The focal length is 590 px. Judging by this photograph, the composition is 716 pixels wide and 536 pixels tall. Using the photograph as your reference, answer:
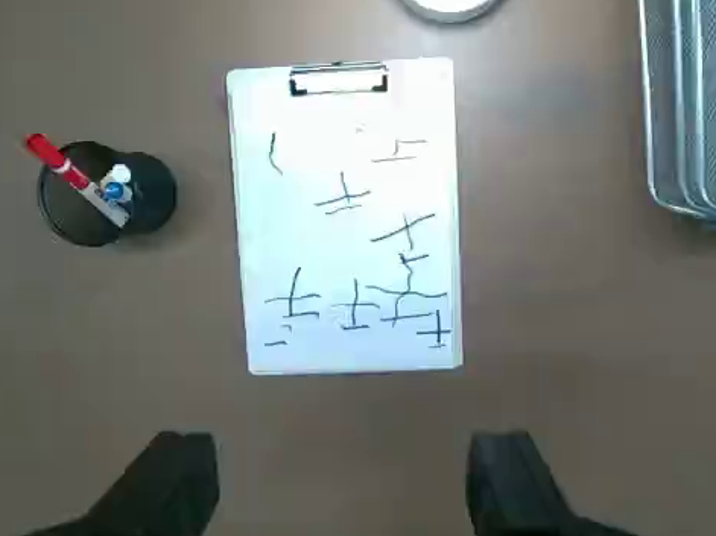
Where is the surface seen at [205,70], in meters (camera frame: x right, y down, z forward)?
(-0.151, -0.197, 0.587)

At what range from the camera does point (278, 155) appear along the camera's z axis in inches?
23.21

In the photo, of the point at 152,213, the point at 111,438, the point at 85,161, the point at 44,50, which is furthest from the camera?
the point at 111,438

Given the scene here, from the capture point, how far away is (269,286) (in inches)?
23.99

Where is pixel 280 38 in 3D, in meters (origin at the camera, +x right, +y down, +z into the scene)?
(-0.076, -0.226, 0.577)

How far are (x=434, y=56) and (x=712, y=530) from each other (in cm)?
57.1

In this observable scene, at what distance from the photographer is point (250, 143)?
1.938ft

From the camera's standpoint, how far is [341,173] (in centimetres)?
58.6

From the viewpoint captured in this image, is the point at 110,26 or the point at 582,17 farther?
the point at 110,26

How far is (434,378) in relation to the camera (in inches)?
23.93

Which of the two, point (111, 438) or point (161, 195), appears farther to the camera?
point (111, 438)

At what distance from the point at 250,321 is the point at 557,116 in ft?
1.216

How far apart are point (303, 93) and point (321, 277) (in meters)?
0.183

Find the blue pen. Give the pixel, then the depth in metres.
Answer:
[113,189], 0.499 metres

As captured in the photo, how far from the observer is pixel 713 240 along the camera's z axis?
0.564m

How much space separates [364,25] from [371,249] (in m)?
0.220

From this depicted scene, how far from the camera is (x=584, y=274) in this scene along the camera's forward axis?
1.900ft

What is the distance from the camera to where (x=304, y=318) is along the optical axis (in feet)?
2.003

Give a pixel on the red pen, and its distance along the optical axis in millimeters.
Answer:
(58, 164), 501 millimeters
